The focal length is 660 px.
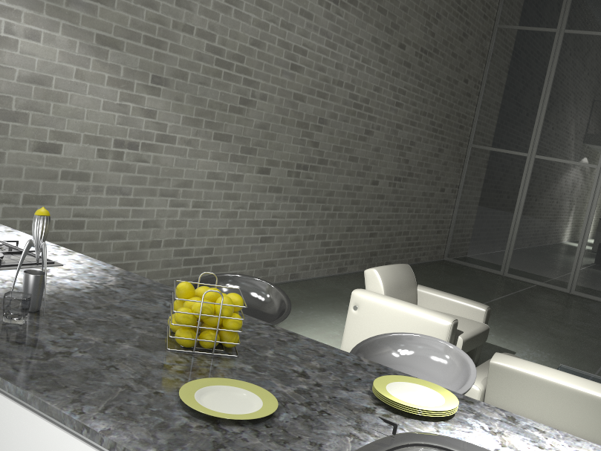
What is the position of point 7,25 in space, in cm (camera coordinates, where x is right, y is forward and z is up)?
(-177, 408, 120)

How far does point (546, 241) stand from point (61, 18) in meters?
8.30

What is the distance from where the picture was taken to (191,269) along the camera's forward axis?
595 cm

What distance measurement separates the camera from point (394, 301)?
4.84 meters

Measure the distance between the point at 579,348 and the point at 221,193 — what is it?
158 inches

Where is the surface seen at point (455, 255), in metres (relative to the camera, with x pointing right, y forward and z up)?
(2.66, 11.23, -0.52)

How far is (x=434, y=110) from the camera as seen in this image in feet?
31.6

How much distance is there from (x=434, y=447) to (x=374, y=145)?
7110 mm

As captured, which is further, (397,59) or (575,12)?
(575,12)

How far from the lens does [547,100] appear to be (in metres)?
10.4

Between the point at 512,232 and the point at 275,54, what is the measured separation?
237 inches

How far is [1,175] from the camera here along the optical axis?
4260 mm

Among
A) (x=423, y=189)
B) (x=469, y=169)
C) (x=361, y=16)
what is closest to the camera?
(x=361, y=16)

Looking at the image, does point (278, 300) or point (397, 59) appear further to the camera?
point (397, 59)

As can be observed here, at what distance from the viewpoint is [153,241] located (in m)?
5.49

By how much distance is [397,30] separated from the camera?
8156mm

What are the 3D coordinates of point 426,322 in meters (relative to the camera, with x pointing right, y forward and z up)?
(0.90, 4.67, -0.69)

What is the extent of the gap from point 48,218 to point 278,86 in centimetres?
483

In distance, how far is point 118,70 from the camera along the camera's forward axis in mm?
4828

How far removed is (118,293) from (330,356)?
29.0 inches

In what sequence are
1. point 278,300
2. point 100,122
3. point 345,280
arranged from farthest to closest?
point 345,280 > point 100,122 > point 278,300

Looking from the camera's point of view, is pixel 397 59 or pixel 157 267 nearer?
pixel 157 267

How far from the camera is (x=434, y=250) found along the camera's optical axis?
10920mm
